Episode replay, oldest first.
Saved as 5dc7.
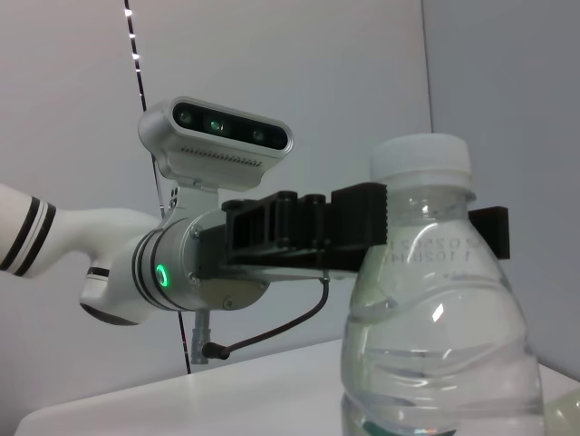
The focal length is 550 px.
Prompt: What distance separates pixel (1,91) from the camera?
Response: Approximately 65.7 cm

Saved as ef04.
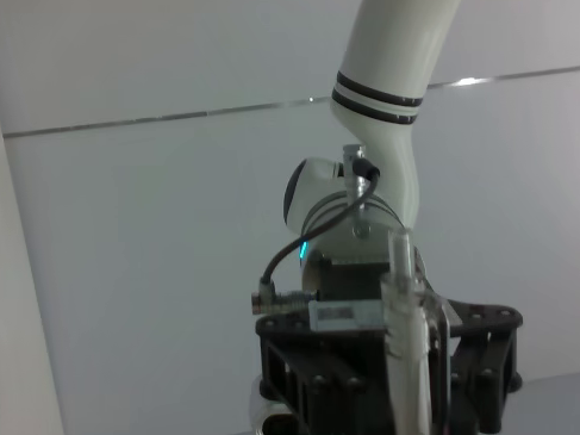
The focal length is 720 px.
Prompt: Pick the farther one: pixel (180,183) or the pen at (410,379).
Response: Pixel (180,183)

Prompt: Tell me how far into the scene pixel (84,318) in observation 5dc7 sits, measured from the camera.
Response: Approximately 71.4 cm

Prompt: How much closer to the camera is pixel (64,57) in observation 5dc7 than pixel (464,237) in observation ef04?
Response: 21.9 cm

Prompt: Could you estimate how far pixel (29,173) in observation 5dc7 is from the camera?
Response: Approximately 67.7 cm

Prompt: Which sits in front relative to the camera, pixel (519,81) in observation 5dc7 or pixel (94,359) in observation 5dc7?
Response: Pixel (519,81) in observation 5dc7

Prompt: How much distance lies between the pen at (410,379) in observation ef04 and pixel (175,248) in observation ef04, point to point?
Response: Approximately 60.2 cm

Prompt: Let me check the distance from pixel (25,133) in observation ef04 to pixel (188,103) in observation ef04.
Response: Approximately 17.4 cm

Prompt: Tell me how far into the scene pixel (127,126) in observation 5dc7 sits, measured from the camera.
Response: Approximately 70.3 cm

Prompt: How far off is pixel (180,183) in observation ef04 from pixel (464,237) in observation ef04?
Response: Approximately 35.2 cm

